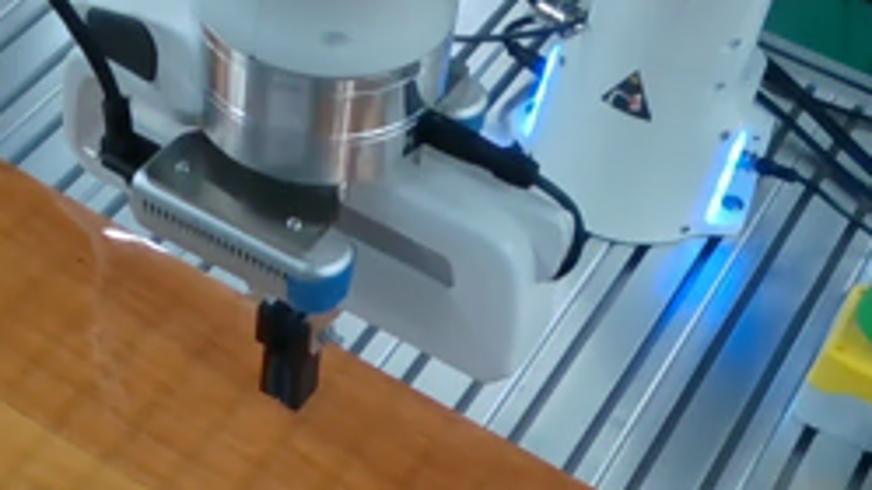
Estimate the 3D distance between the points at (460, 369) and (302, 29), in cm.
15.2
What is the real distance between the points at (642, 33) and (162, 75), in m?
0.552
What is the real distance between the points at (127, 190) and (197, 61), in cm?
11.7
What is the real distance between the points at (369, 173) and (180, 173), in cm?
9.6
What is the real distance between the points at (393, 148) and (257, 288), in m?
0.126
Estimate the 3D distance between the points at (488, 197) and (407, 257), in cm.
4.0
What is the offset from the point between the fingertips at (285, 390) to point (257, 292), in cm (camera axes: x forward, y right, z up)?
-5.2, -0.8, 3.8
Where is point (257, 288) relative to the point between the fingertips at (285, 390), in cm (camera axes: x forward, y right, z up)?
-5.3, -0.8, 3.9
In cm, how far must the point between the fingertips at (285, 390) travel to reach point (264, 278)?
6.6
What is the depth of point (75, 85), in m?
0.580
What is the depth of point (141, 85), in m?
0.557
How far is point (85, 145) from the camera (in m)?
0.611
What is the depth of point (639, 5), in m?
0.998
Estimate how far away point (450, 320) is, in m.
0.566
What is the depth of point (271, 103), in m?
0.501
